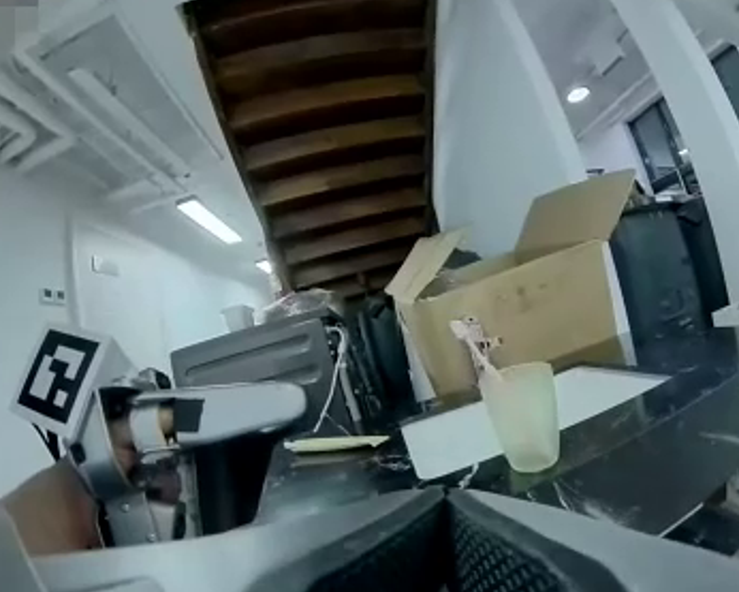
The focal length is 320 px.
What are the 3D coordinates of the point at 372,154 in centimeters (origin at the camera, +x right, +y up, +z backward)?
(-0.2, 93.6, -212.3)

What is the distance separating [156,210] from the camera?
302.3 centimetres

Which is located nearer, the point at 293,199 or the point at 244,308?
the point at 244,308

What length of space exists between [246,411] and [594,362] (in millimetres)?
656

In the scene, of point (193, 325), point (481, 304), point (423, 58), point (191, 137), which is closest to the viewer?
point (481, 304)

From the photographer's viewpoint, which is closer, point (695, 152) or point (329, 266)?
point (695, 152)

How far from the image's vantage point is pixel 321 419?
2.966 ft

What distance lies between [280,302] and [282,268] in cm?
74.1

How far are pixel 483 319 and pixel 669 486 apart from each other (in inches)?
20.68

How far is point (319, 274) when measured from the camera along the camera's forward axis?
2.731 metres

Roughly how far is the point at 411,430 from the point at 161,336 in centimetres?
294.8

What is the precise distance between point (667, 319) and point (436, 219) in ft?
6.522

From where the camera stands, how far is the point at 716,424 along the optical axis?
22.7 centimetres

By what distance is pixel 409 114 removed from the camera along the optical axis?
1.963m

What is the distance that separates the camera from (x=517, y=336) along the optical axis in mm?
712

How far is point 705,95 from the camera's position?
0.838m

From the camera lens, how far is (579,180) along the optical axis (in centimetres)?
98.4

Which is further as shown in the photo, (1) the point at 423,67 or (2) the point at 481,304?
(1) the point at 423,67

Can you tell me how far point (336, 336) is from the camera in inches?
39.98

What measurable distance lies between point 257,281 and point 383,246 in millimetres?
2685

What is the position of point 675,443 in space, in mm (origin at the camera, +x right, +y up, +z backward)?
(327, -156, -227)

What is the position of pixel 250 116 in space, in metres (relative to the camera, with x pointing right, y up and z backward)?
(-0.693, 1.006, -1.759)

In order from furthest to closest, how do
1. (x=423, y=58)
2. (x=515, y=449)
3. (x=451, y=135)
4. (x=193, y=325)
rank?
1. (x=193, y=325)
2. (x=451, y=135)
3. (x=423, y=58)
4. (x=515, y=449)
